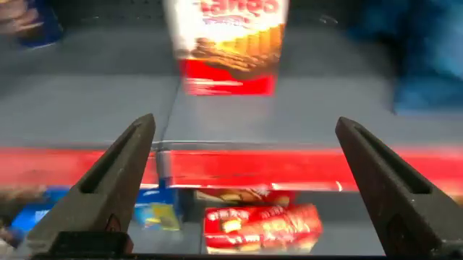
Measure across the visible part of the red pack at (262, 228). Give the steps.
Real size ≈ 24.0 cm
Endpoints: (204, 229), (322, 227)
Size in the image = sqrt((322 - 204)^2 + (229 - 227)^2) = 118 px
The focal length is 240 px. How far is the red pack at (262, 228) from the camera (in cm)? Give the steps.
Depth = focal length * real size / size in the image = 240 * 24.0 / 118 = 48.8 cm
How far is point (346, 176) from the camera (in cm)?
22.8
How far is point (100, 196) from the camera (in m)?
0.073
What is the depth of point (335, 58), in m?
0.362
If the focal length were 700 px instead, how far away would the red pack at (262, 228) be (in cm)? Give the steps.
Depth = focal length * real size / size in the image = 700 * 24.0 / 118 = 142.4 cm
